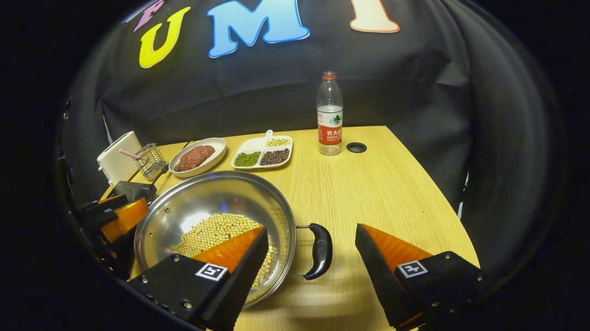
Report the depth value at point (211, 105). That's 54 centimetres.
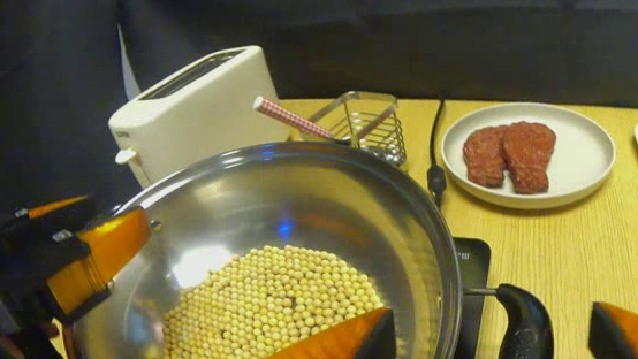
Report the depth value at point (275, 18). That's 61 centimetres.
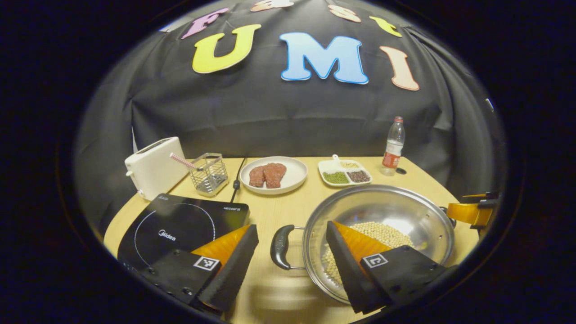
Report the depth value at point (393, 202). That's 24 centimetres.
